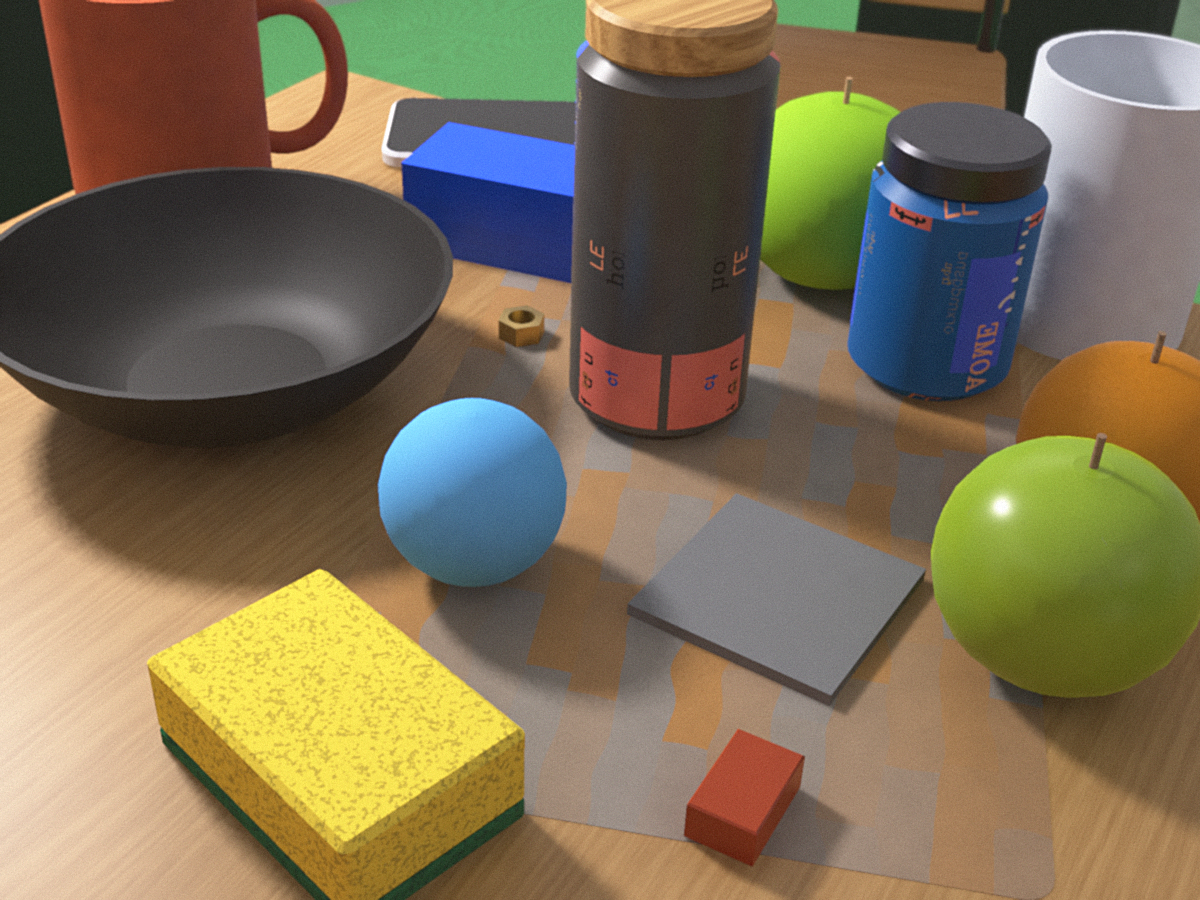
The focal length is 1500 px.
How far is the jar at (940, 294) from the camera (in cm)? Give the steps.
True span ≈ 10.7 cm
Edge pixels: (921, 399), (975, 104)
Span in the image = sqrt((975 - 921)^2 + (399 - 104)^2) = 300 px
Depth = focal length * true span / span in the image = 1500 * 10.7 / 300 = 53.5 cm
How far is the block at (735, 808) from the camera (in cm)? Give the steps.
True span ≈ 3.2 cm
Edge pixels: (711, 848), (774, 744)
Span in the image = sqrt((774 - 711)^2 + (848 - 744)^2) = 122 px
Depth = focal length * true span / span in the image = 1500 * 3.2 / 122 = 39.3 cm
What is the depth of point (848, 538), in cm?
48.1
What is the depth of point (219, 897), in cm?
36.6
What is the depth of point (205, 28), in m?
0.591
